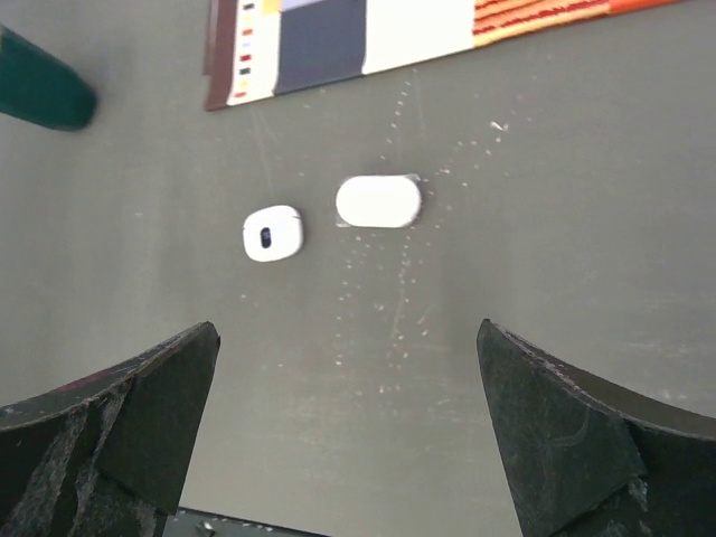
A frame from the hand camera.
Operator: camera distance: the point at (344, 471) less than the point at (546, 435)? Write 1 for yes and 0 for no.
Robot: 0
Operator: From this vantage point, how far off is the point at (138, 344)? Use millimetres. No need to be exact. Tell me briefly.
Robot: 443 mm, roughly.
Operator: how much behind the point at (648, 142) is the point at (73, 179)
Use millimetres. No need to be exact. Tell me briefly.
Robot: About 231 mm further away.
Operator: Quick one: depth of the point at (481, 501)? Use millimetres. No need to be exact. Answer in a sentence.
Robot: I'd estimate 300 mm.
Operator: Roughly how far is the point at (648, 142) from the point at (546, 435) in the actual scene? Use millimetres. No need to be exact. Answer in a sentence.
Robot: I'd say 271 mm.
